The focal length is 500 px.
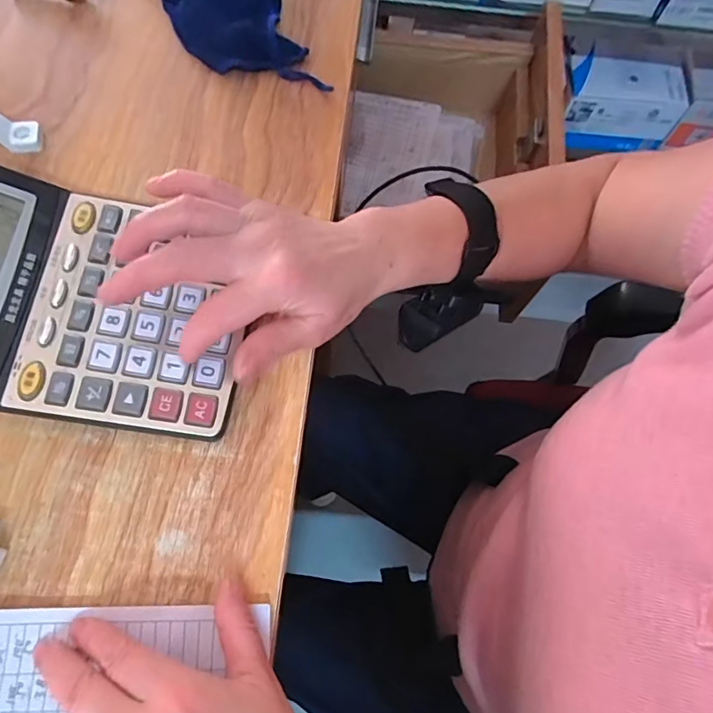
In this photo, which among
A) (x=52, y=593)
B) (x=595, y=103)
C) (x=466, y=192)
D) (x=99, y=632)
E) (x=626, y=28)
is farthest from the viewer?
(x=595, y=103)

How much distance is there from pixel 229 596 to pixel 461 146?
0.670 meters

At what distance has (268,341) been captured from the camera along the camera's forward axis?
9.63 inches

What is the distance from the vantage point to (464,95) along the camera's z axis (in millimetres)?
798

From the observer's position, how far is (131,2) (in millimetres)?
401

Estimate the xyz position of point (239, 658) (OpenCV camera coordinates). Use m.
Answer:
(-0.053, 0.137, 0.207)

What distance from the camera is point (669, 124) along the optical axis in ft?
2.982

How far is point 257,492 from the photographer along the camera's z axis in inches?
10.38

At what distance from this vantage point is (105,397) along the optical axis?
25.8 cm

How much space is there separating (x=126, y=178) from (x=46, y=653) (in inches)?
11.23

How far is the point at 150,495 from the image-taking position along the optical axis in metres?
0.258

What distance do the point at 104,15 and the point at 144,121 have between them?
0.114 m

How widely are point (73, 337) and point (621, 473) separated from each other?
0.289 meters

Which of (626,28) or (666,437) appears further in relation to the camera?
(626,28)

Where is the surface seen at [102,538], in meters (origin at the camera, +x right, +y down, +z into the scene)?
(-0.135, 0.097, 0.247)

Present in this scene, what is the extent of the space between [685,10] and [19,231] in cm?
88.6

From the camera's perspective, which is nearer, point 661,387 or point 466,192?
point 661,387

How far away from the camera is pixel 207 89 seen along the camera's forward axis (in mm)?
373

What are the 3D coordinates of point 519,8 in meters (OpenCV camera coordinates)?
(0.225, -0.483, 0.770)

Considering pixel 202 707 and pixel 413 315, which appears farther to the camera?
pixel 413 315

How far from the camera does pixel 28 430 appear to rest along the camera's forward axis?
267 mm

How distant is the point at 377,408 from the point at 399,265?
0.297 metres

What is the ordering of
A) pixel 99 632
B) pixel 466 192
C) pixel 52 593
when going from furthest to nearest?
pixel 466 192 → pixel 52 593 → pixel 99 632
